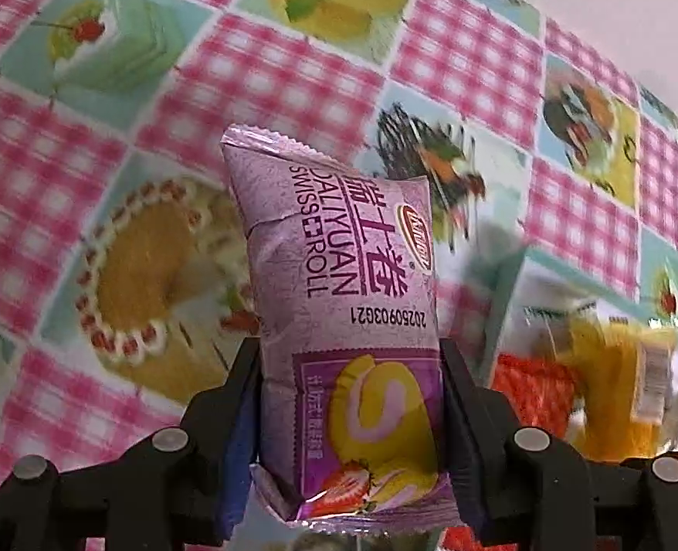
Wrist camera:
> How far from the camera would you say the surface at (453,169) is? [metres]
Roughly 0.303m.
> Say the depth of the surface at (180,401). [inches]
Roughly 8.6in.
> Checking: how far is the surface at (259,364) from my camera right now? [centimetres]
Roughly 10.4cm.
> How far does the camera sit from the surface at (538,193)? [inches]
Roughly 12.6in.
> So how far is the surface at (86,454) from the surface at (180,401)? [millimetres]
Roughly 57mm.
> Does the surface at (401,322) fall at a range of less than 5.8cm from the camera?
No.
